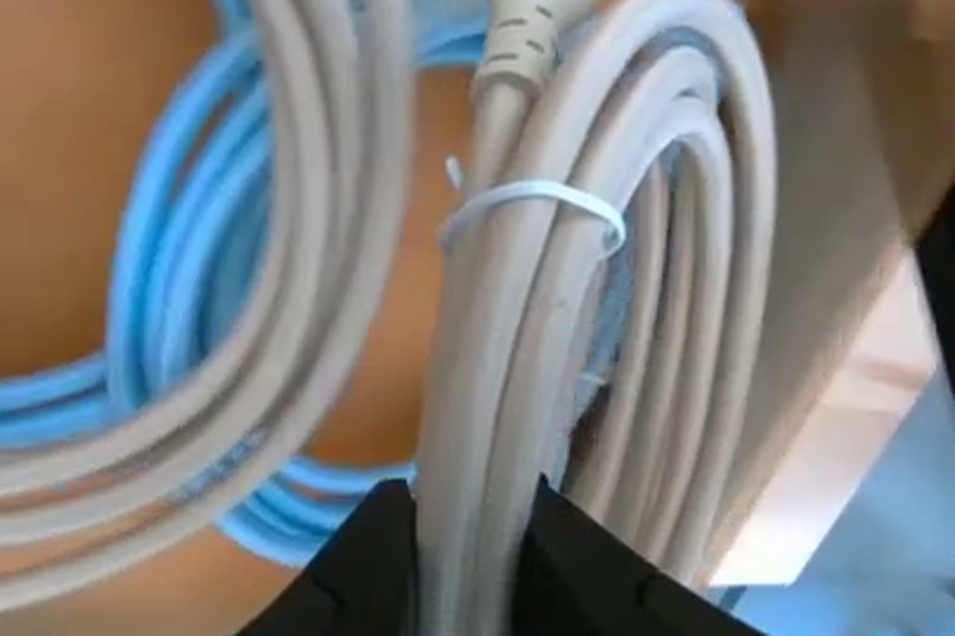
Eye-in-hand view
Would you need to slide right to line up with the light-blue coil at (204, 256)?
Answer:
no
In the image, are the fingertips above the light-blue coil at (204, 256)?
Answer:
no
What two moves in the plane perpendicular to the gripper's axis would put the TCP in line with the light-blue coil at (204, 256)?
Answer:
left 4.1 cm, then up 2.7 cm
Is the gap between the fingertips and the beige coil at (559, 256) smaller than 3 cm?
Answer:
no
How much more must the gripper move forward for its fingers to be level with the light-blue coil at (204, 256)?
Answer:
approximately 4.3 cm
